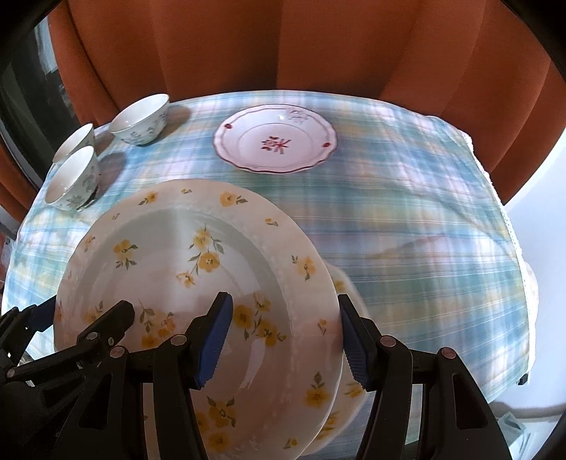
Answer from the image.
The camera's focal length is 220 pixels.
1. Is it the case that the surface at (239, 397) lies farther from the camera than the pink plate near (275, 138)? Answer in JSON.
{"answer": false}
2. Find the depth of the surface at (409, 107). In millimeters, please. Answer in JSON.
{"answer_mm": 385}
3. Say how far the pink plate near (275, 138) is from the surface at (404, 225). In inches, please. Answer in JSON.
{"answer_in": 9.2}
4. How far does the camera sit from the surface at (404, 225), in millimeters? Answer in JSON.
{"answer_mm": 257}
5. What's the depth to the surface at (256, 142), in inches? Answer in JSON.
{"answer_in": 12.4}
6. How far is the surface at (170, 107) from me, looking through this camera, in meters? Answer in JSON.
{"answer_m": 0.389}
